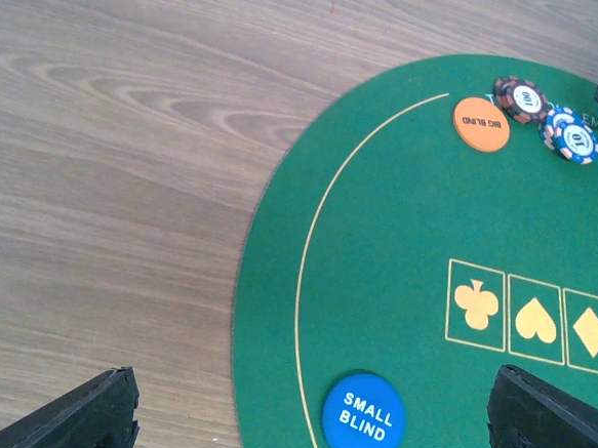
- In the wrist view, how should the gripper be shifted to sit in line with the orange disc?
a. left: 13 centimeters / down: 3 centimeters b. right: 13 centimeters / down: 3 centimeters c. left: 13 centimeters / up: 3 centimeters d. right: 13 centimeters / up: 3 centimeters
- d. right: 13 centimeters / up: 3 centimeters
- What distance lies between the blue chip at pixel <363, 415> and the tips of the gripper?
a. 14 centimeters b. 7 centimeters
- a. 14 centimeters
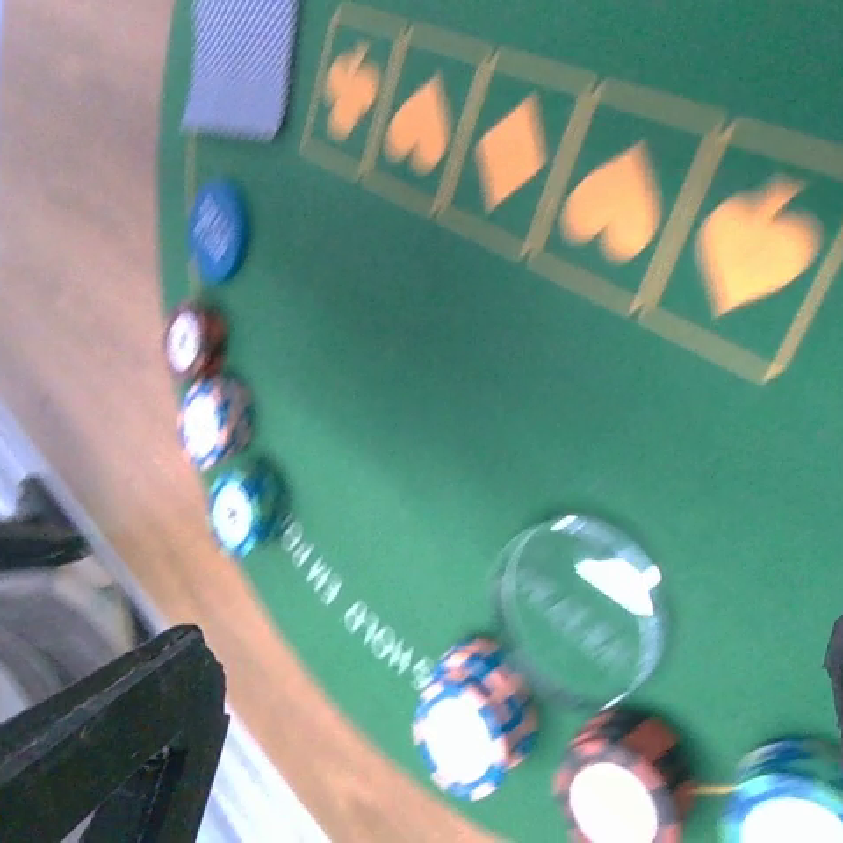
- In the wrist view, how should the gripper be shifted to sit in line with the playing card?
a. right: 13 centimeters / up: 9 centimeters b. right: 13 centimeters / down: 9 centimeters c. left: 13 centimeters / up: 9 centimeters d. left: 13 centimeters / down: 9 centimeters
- c. left: 13 centimeters / up: 9 centimeters
